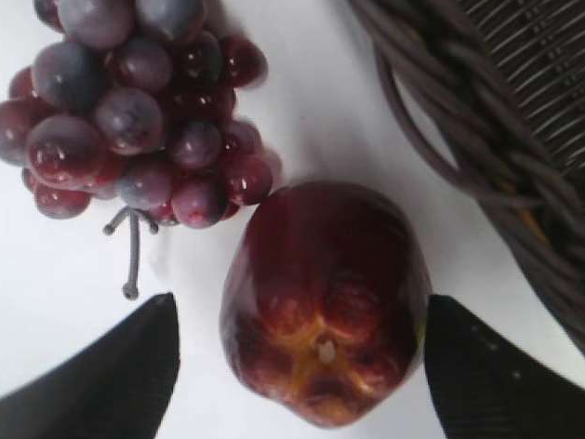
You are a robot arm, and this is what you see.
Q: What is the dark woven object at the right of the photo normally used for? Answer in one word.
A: Storage
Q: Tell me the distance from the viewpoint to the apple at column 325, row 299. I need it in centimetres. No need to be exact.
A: about 11 centimeters
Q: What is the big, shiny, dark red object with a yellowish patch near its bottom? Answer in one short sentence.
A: It is a red apple.
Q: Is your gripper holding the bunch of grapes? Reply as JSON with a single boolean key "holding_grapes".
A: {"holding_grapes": false}
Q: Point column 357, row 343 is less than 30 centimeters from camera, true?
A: yes
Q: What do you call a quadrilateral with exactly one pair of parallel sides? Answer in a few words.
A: A trapezoid (or trapezium)
